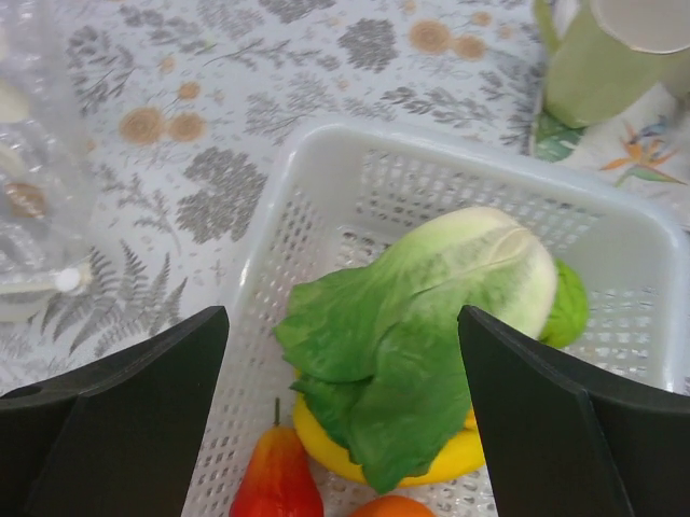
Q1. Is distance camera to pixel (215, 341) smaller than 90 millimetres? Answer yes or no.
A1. no

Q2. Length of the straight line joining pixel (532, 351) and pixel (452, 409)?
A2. 117 millimetres

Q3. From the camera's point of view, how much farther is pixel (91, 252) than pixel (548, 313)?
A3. 133 millimetres

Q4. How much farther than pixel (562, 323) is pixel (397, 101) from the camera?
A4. 122 millimetres

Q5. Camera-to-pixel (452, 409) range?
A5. 205 millimetres

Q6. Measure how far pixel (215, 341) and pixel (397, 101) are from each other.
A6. 326 millimetres

